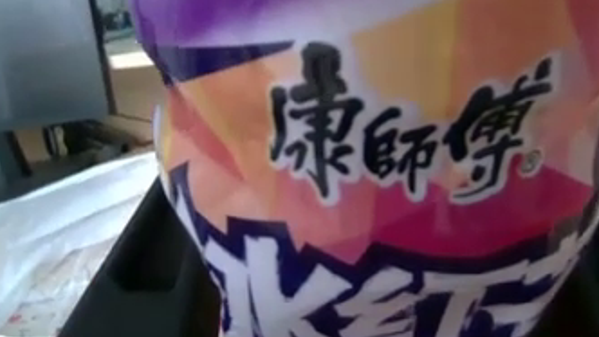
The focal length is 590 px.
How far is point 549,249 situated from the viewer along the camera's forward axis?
0.221ft

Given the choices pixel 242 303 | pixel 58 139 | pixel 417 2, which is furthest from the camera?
pixel 58 139

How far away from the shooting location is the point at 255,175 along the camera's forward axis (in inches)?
2.42

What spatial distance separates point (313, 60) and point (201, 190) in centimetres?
2.3

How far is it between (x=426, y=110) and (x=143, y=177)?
1.953 feet

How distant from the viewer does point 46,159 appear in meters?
1.014

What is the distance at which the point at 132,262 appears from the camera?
8.7 cm

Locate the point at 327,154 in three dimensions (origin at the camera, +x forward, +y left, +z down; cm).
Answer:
(5.7, -0.3, -0.1)

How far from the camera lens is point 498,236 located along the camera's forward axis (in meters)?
0.064

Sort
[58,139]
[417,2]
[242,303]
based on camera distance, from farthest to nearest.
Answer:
[58,139], [242,303], [417,2]

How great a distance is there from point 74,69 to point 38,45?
68 millimetres

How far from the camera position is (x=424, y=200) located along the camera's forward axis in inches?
2.36

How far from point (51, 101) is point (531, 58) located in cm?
87.7

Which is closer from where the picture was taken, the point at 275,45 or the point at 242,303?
the point at 275,45

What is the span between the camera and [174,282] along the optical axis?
0.086 meters

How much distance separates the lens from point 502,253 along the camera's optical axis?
6.6 cm

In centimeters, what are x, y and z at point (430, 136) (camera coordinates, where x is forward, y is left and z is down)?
(5.6, -1.3, -0.3)

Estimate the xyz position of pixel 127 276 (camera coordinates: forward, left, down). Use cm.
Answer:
(8.5, 2.5, 1.5)

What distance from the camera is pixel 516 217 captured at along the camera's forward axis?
63 mm

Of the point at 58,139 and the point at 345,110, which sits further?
the point at 58,139

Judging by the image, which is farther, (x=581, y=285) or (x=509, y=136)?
(x=581, y=285)

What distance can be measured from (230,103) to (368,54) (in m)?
0.015

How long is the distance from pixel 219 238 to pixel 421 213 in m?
0.024
